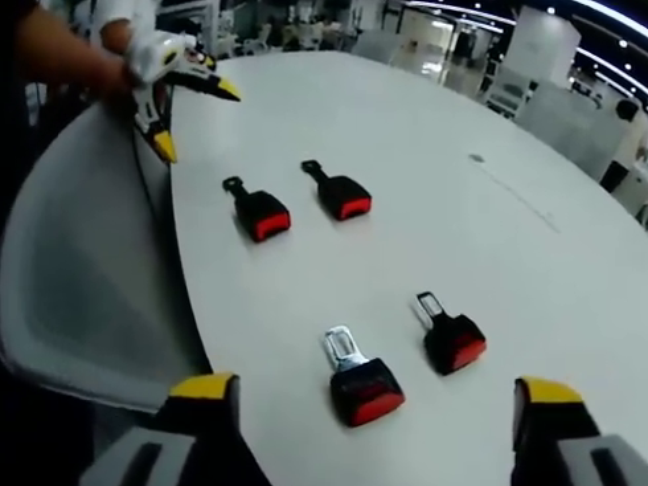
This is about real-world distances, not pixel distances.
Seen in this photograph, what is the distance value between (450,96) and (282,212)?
41.84 inches

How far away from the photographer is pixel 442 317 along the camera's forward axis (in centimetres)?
24.8

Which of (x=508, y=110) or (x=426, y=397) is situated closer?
(x=426, y=397)

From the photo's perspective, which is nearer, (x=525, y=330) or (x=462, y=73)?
(x=525, y=330)

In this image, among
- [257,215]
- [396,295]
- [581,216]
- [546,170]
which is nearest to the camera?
[396,295]

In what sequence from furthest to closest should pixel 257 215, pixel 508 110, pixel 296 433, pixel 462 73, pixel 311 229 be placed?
pixel 462 73, pixel 508 110, pixel 311 229, pixel 257 215, pixel 296 433

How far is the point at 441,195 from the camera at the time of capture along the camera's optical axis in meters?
0.424

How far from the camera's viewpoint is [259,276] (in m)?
0.295

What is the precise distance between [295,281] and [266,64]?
1.304 metres

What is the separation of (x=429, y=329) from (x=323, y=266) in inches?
5.16

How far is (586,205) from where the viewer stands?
0.489 m

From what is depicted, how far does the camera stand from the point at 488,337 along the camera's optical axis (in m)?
0.248

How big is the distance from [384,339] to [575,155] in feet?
3.515

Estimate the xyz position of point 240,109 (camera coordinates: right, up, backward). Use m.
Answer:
(-0.230, 0.350, -0.658)

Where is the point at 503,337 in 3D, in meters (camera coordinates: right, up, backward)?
(0.193, -0.102, -0.248)

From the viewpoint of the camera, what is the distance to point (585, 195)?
533mm

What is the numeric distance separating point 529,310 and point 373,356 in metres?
0.213

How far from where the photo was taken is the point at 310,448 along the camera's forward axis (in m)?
0.178

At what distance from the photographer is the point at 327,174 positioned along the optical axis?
1.447 feet

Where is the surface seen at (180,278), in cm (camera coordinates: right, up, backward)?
(-18.0, -4.1, -31.4)

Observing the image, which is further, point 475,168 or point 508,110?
point 508,110

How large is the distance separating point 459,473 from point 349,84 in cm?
107.4

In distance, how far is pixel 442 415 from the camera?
0.195m
